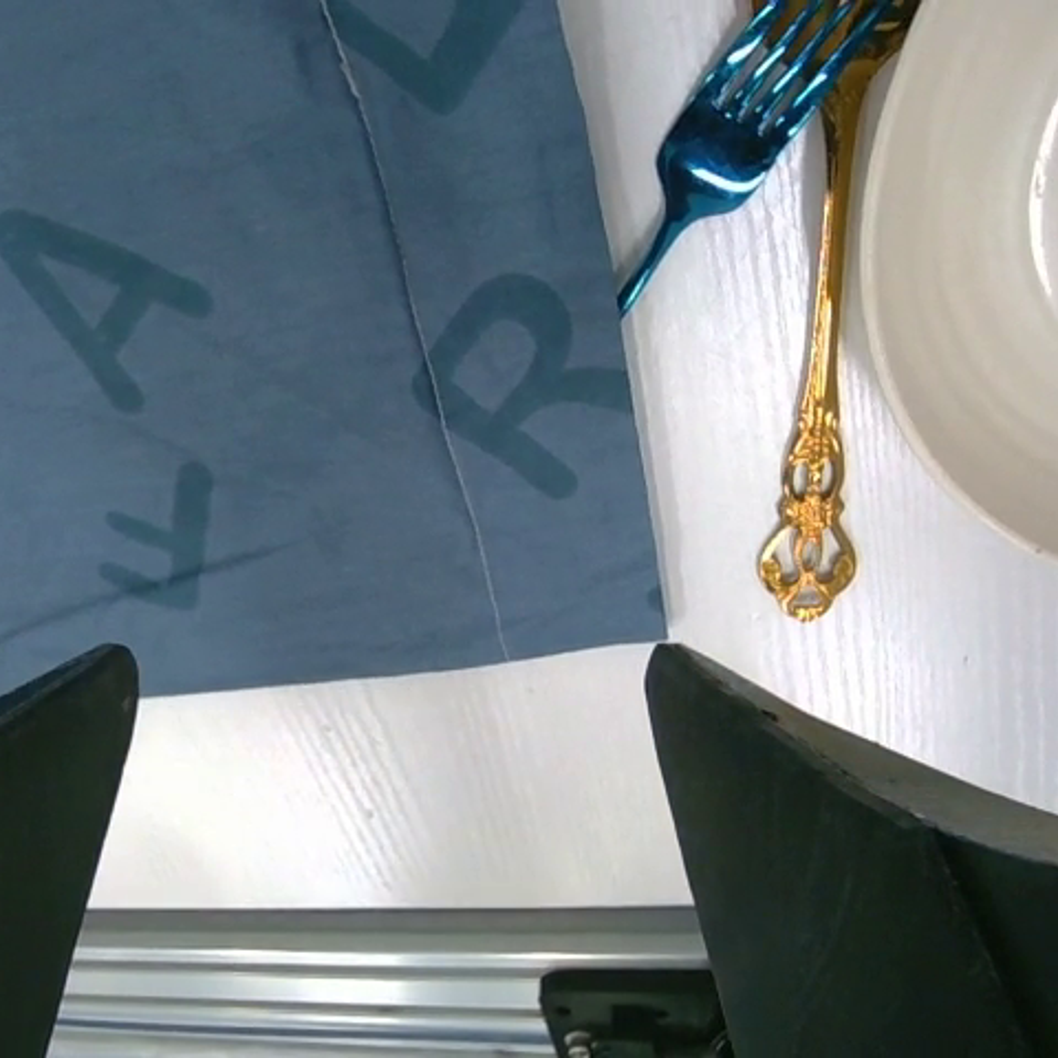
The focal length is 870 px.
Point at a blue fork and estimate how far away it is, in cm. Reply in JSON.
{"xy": [770, 82], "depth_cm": 18.2}
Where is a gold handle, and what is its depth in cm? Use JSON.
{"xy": [810, 556], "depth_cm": 24.1}
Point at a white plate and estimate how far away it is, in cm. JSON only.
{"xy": [990, 181], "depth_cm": 18.3}
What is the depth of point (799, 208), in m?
0.195
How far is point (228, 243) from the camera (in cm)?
22.1
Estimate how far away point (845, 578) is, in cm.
24.2
